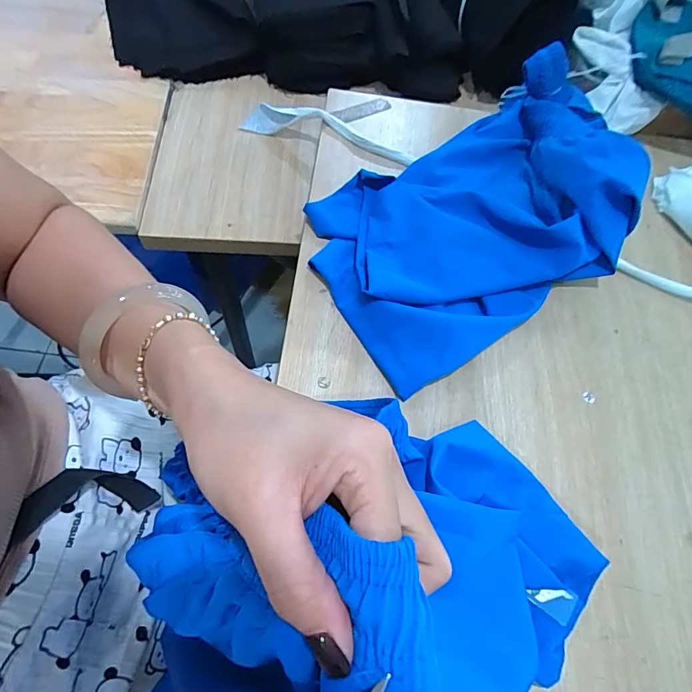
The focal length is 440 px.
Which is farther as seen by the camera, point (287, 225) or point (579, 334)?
point (287, 225)

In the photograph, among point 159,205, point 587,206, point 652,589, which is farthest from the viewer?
point 159,205

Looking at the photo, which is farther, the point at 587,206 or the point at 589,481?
the point at 587,206

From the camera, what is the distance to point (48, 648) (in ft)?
0.903

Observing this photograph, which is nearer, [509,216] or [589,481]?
[589,481]

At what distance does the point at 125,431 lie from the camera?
363 millimetres

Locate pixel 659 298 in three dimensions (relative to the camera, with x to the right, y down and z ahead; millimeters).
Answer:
(345, -52, 482)

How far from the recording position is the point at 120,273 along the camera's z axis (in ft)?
0.826

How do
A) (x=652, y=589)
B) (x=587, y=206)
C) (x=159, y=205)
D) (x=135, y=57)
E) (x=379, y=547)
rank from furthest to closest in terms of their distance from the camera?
(x=135, y=57)
(x=159, y=205)
(x=587, y=206)
(x=652, y=589)
(x=379, y=547)

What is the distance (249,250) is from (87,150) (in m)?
0.244

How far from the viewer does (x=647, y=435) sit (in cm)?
41.1

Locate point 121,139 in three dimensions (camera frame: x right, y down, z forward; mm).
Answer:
(-288, -264, 560)

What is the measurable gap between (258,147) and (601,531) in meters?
0.590

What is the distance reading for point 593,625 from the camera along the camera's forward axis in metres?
0.339

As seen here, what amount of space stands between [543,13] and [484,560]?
27.31 inches

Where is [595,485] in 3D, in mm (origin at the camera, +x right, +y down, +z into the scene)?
(220, 123, 387)

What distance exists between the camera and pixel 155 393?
0.217 m

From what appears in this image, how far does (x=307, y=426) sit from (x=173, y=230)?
1.405ft

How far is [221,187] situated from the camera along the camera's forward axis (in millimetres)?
563

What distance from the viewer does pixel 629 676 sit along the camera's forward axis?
0.327 meters

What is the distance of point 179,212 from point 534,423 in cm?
46.1

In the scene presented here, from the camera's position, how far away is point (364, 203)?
0.488m

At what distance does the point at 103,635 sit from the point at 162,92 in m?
0.637
